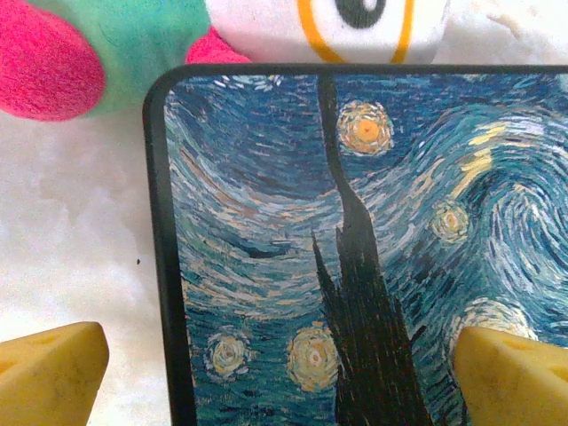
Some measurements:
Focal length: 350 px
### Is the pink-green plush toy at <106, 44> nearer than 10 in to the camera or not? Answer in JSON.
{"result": true}

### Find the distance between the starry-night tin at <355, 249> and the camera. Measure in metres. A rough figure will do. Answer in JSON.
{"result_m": 0.10}

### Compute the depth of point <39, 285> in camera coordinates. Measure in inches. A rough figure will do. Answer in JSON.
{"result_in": 6}

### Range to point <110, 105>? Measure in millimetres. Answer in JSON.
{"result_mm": 128}

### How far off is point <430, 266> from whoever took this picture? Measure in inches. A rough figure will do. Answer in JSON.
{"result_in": 4}

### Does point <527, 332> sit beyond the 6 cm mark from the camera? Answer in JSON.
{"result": true}

